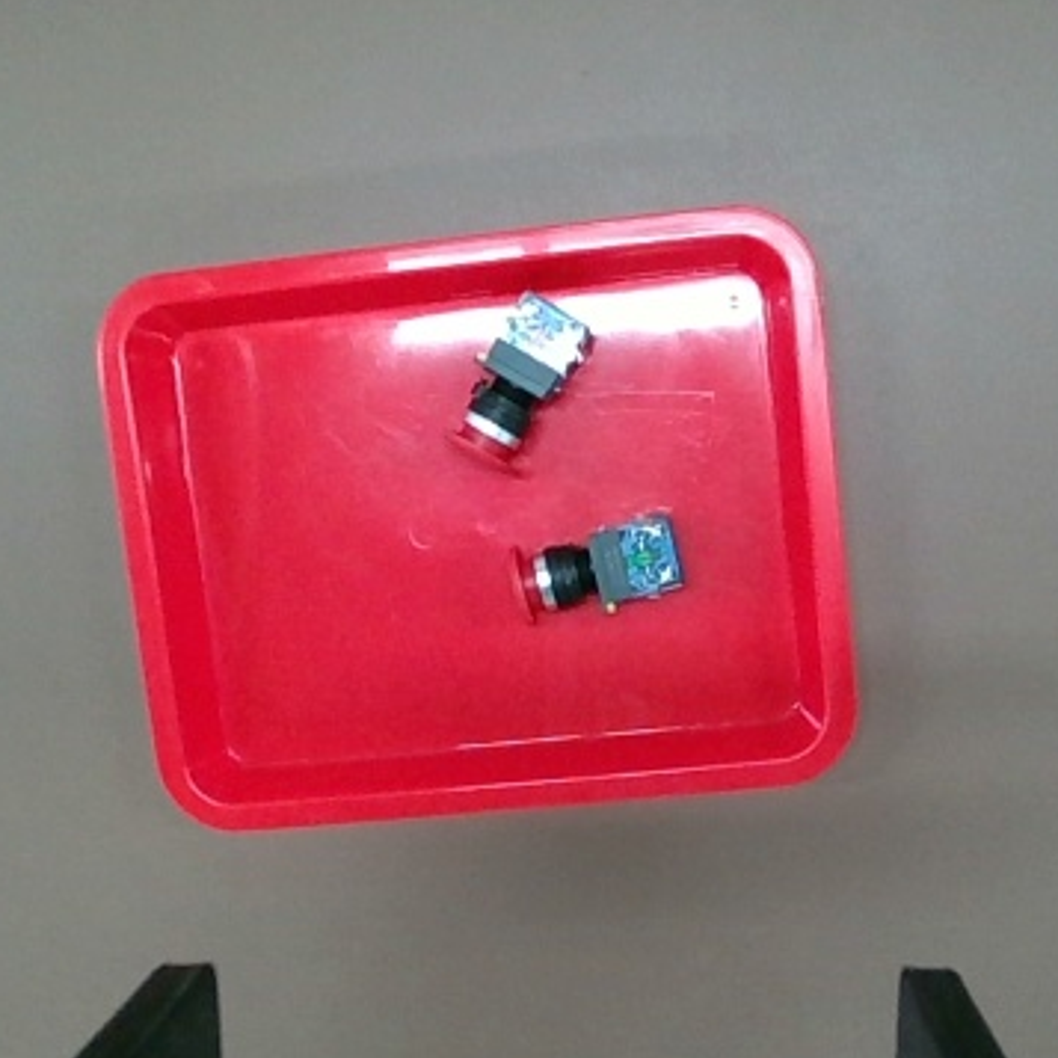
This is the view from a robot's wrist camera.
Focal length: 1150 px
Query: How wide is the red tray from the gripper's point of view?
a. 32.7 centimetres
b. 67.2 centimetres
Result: a. 32.7 centimetres
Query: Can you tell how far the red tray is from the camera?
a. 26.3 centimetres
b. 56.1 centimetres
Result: b. 56.1 centimetres
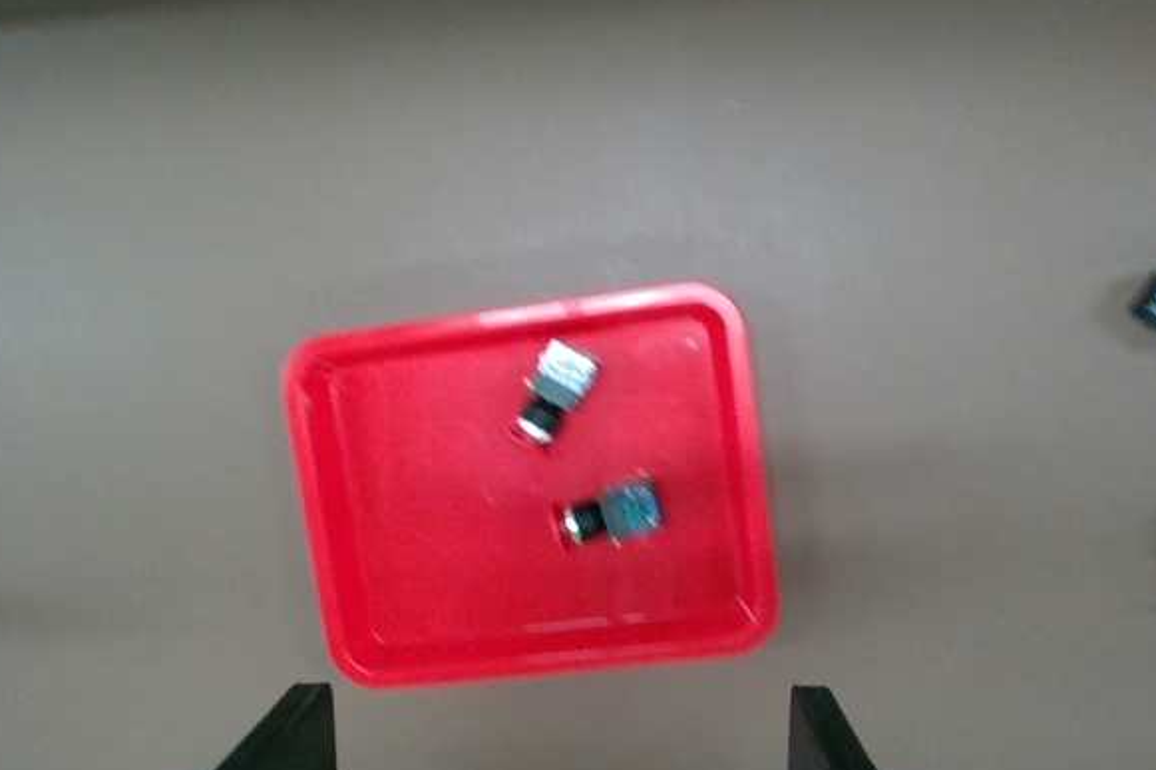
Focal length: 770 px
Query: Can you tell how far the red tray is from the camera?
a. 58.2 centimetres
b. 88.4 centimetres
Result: a. 58.2 centimetres
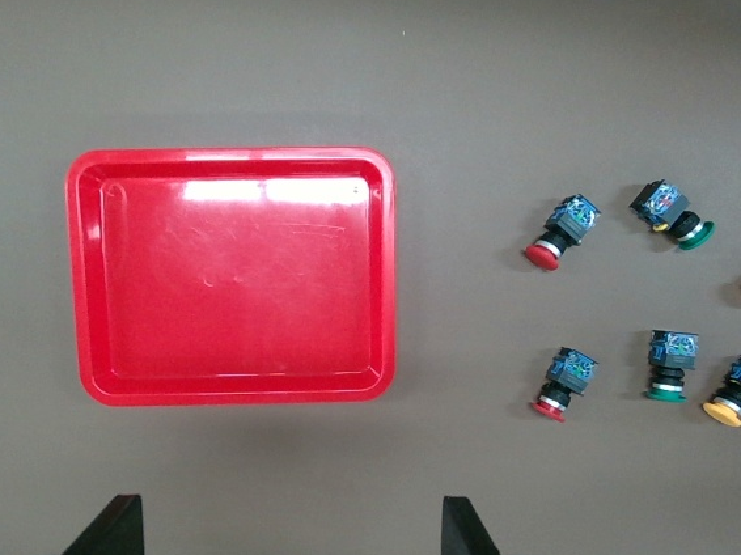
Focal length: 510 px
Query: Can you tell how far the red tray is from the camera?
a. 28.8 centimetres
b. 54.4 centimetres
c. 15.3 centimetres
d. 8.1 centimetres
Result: b. 54.4 centimetres
